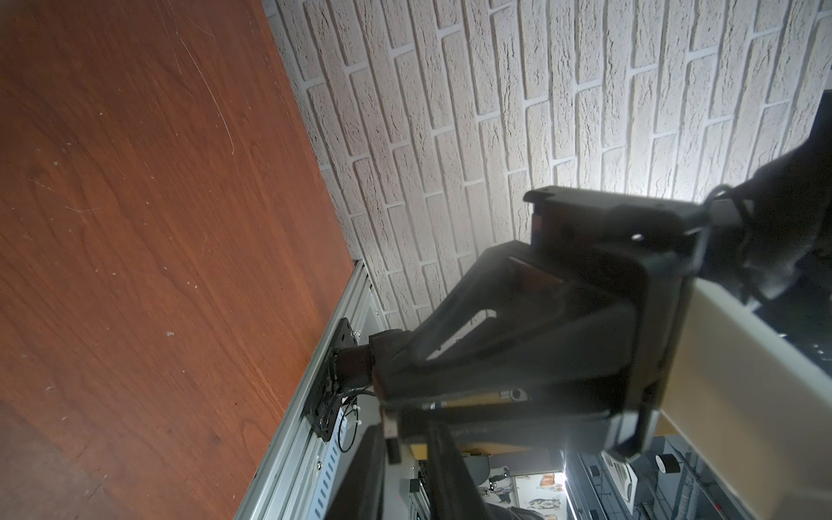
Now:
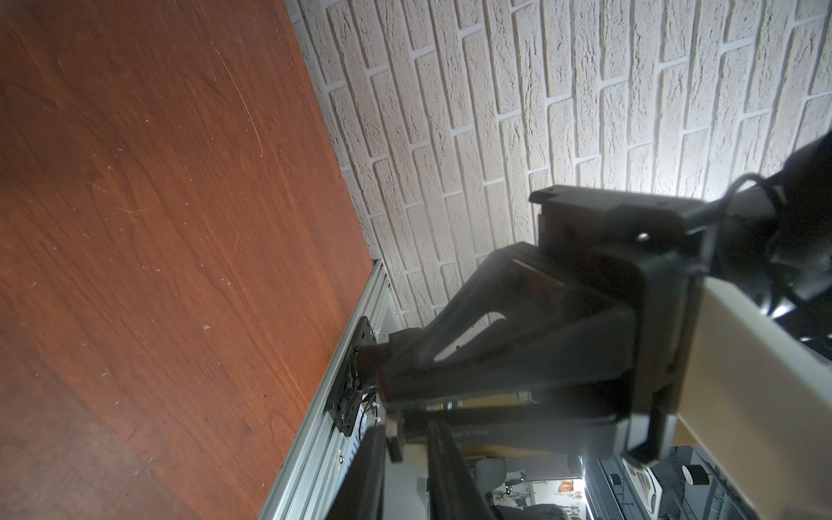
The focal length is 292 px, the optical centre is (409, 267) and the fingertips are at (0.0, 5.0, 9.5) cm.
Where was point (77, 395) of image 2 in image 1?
[16, 412]
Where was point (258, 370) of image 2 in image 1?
[228, 377]
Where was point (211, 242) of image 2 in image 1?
[176, 243]
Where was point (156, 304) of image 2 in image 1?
[111, 310]
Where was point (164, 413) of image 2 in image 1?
[120, 426]
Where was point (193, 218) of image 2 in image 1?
[154, 218]
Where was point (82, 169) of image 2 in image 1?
[24, 164]
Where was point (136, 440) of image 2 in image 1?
[87, 457]
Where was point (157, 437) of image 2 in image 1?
[113, 453]
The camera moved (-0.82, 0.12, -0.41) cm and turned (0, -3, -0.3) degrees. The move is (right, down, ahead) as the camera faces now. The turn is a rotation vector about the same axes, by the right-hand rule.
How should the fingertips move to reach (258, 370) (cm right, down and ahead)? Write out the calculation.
Same point in image 1: (228, 377)
Lens distortion: small
With the camera's turn undone = (228, 377) rotated by (0, 3, 0.3) degrees = (248, 373)
Disparity in x = 248 - 258 = -10 px
Pixels from centre = 248 - 409 = -161 px
Depth = (focal length * move right - pixels from centre * move ahead) / disparity = (292 * (-0.82) - (-161) * (-0.41)) / (-10) = (-239.44 - 66.01) / (-10) = -305.45 / (-10) = 30.5 cm
Right of the camera ≈ -15.8 cm
Down from the camera ≈ 10.0 cm
From the fingertips = (right, down, depth) - fingertips = (-15.8, 10.0, 30.5) - (0.0, 5.0, 9.5) = (-15.8, 5.0, 21.0) cm
Between the fingers? no
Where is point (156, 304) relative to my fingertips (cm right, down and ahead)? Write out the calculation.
Same point in image 1: (111, 310)
Lens distortion: small
With the camera's turn undone = (111, 310) rotated by (0, 3, 0.3) degrees = (140, 306)
Disparity in x = 140 - 156 = -16 px
Pixels from centre = 140 - 409 = -269 px
Depth = (focal length * move right - pixels from centre * move ahead) / disparity = (292 * (-0.82) - (-269) * (-0.41)) / (-16) = (-239.44 - 110.29) / (-16) = -349.73 / (-16) = 21.9 cm
Right of the camera ≈ -19.0 cm
Down from the camera ≈ 2.5 cm
From the fingertips = (right, down, depth) - fingertips = (-19.0, 2.5, 21.9) - (0.0, 5.0, 9.5) = (-19.0, -2.5, 12.4) cm
Between the fingers? no
